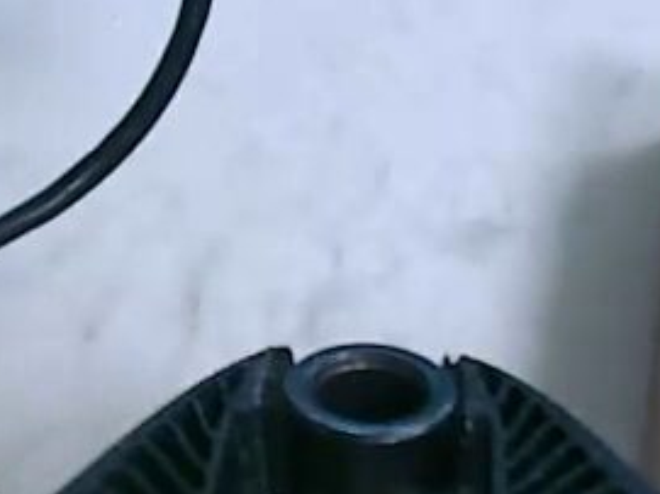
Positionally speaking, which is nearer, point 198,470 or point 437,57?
point 198,470

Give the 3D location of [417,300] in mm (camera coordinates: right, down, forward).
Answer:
(19, 12, 241)

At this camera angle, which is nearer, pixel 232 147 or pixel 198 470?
pixel 198 470

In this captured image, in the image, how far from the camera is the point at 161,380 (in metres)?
0.229

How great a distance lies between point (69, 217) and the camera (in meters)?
0.254

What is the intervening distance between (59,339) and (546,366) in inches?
4.05

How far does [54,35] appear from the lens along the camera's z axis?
28.9 cm

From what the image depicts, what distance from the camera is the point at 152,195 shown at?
257mm

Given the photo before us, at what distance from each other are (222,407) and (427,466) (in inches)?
0.93

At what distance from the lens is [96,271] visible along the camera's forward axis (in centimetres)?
24.5

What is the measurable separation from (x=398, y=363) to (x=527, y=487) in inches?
1.06

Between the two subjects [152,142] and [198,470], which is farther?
[152,142]

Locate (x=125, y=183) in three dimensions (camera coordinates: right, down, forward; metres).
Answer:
(-0.048, -0.015, 0.259)

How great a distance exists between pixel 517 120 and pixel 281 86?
61mm

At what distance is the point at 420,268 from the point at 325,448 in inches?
5.17

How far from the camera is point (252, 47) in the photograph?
11.34 inches

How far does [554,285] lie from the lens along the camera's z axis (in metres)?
0.244

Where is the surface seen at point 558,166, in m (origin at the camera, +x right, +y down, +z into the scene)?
(0.056, -0.020, 0.265)

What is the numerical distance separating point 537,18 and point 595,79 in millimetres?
26

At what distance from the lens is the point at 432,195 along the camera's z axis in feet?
0.850

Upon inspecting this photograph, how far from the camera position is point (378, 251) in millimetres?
249
